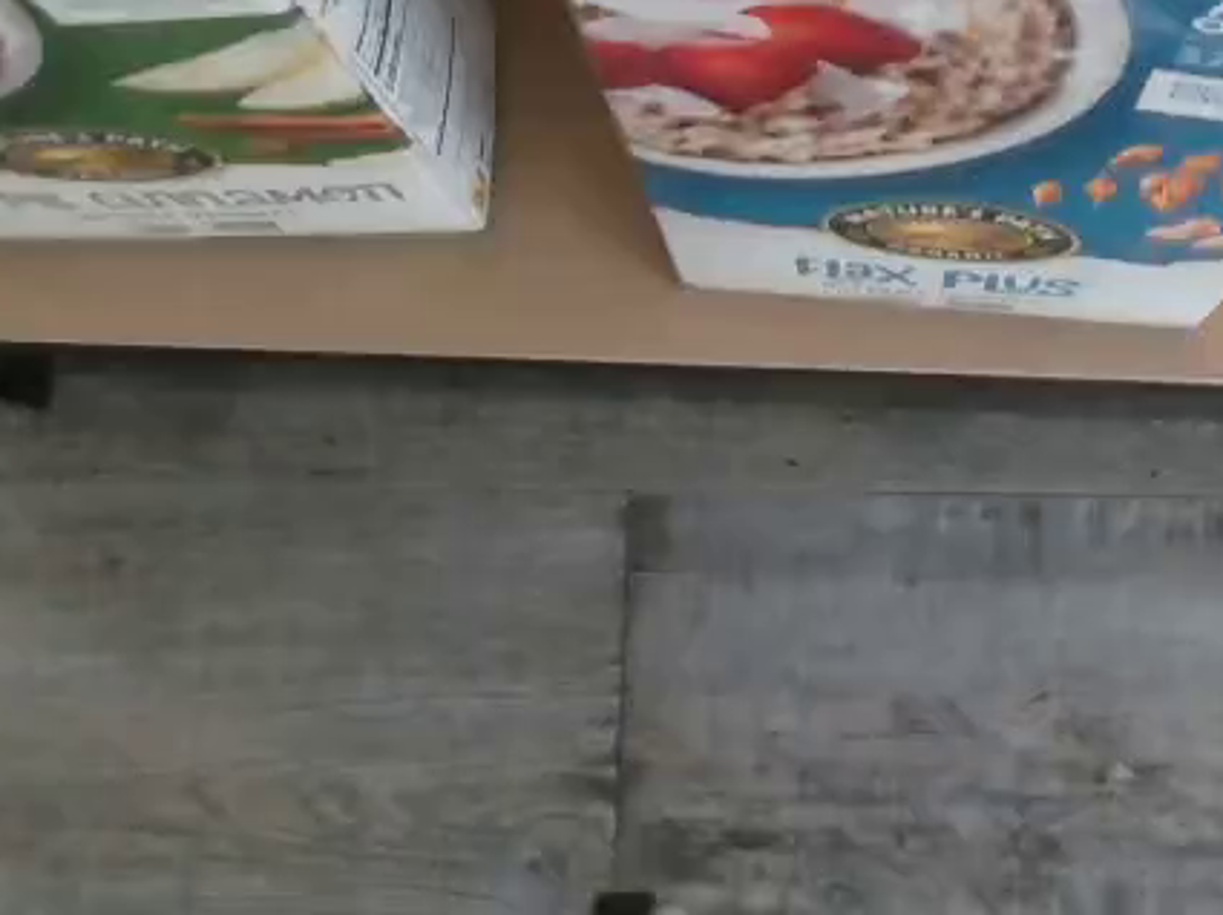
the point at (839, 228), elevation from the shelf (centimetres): 8
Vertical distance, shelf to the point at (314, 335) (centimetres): 0
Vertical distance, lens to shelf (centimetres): 42
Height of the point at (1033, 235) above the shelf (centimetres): 9
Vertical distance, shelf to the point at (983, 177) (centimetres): 12
